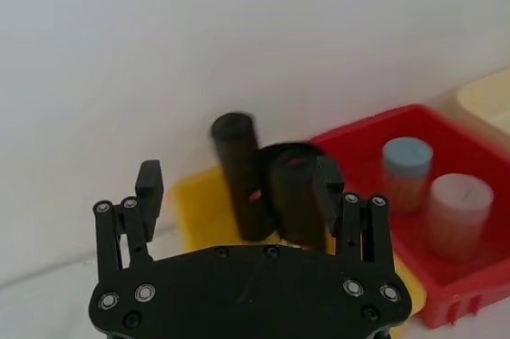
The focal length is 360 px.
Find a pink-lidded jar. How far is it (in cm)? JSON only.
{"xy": [461, 199], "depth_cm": 33.8}
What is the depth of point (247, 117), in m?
0.384
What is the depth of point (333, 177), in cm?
16.3
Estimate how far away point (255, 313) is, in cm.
10.1
